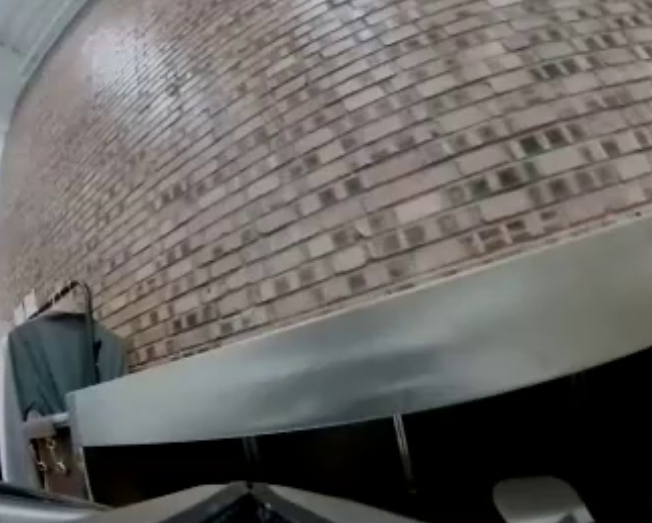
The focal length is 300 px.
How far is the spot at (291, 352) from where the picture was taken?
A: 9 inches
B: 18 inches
A
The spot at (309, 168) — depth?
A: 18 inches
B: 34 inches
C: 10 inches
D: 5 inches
B
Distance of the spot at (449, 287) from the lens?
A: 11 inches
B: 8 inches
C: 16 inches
B
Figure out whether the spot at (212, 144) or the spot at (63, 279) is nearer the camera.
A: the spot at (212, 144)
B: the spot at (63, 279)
A
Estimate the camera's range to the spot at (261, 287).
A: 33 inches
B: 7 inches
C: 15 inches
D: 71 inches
A
